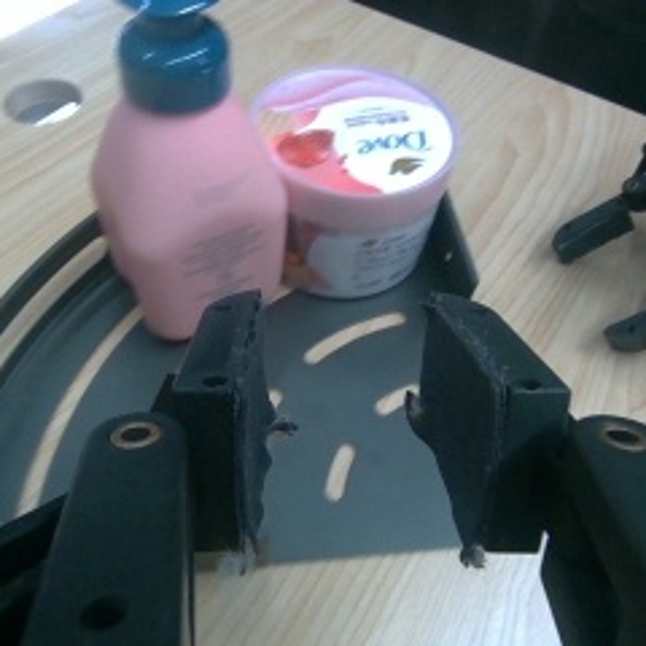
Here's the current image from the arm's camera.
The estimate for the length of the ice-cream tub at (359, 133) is 11 cm.
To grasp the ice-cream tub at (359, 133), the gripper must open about 7 cm.
